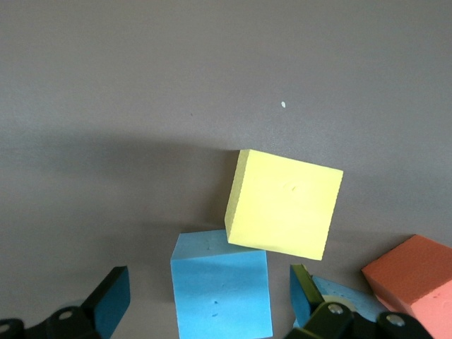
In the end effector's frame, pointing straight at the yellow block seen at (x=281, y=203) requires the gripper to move up.
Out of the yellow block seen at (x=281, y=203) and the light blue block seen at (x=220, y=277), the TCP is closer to the light blue block.
